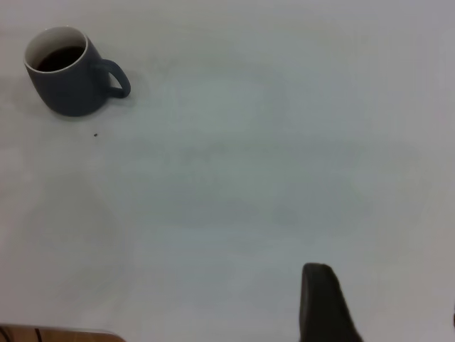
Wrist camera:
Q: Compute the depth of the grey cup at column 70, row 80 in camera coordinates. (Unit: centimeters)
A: 53.5cm
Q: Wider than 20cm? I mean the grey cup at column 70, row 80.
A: No
